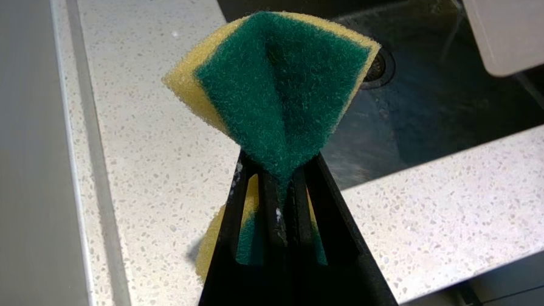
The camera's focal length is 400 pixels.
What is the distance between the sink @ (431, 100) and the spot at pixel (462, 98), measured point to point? 5.1 cm
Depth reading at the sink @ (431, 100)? 67.9 cm
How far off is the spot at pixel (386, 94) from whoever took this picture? 68.0 cm
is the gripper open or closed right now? Closed, pinching something
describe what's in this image A black gripper holds a green and yellow sponge above a speckled white kitchen counter, next to a dark sink.
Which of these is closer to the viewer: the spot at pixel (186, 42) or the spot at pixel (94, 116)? the spot at pixel (94, 116)
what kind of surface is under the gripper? A speckled white countertop
